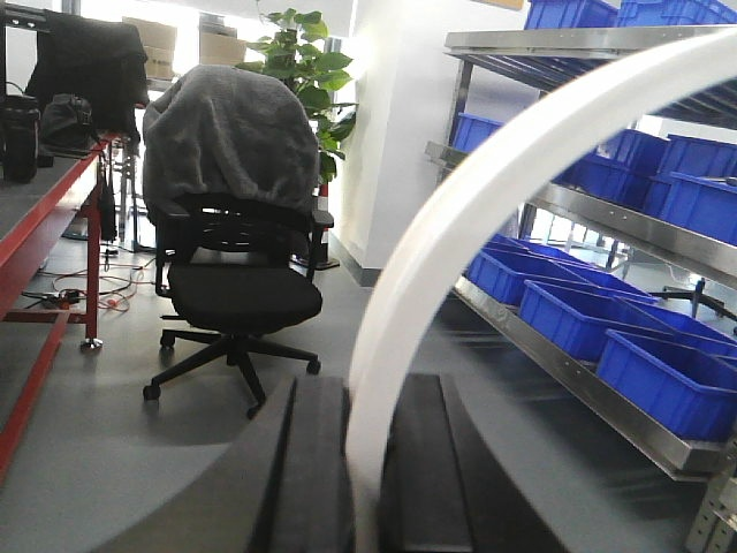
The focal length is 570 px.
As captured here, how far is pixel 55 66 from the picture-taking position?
7.117ft

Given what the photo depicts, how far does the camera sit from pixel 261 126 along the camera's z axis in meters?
2.149

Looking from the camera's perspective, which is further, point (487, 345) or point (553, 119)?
point (487, 345)

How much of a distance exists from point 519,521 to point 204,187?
82.44 inches

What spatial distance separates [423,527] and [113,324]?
2545 mm

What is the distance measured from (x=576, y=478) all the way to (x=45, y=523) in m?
1.579

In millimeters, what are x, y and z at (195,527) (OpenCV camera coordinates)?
(-18, 32, 66)

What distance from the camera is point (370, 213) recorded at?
3.091 metres

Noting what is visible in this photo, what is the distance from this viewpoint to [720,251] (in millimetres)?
1335

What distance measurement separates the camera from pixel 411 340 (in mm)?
83

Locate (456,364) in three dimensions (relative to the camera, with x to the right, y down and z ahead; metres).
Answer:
(0.451, 0.503, 2.553)

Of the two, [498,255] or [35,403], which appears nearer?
[35,403]

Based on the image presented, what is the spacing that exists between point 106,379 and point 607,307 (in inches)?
72.55

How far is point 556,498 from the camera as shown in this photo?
1816 mm

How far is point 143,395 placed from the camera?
1936mm

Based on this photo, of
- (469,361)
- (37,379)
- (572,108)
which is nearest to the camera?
(572,108)

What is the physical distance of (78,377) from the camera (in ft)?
6.534

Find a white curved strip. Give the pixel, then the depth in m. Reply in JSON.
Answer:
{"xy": [484, 173], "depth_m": 0.082}
